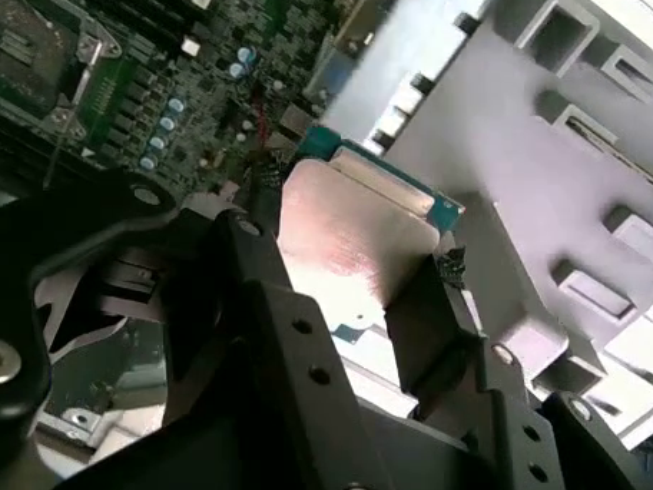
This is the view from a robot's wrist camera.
Query: Guess how far the surface at x=637, y=324 is from the lens. A rough figure will do.
Result: About 16 inches.
Query: Which is farther out, the surface at x=205, y=208 or the surface at x=88, y=131?
Result: The surface at x=88, y=131.
Query: What distance separates the surface at x=639, y=227 from the camera? A rough figure will do.
Result: About 14 inches.
Query: Ranking the surface at x=540, y=258 and the surface at x=484, y=378 by distance from the camera, which comes out farther?
Result: The surface at x=540, y=258.
Query: Can you measure the surface at x=637, y=324 to the surface at x=540, y=258? A rough figure will do.
Result: About 4 inches.
Query: Range to the surface at x=241, y=56? A rough figure will do.
Result: About 12 inches.
